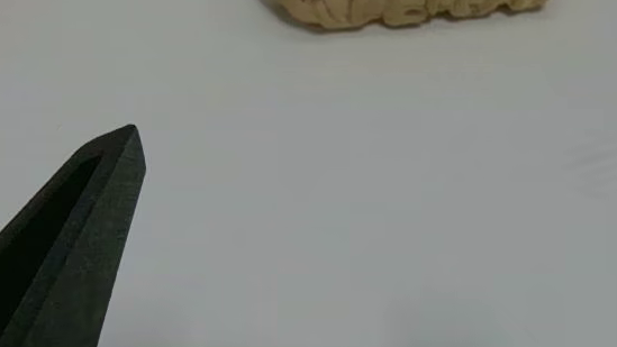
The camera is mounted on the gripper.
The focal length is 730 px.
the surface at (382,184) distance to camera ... 0.294 metres
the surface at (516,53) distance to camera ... 0.340 metres
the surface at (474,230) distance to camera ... 0.277 metres
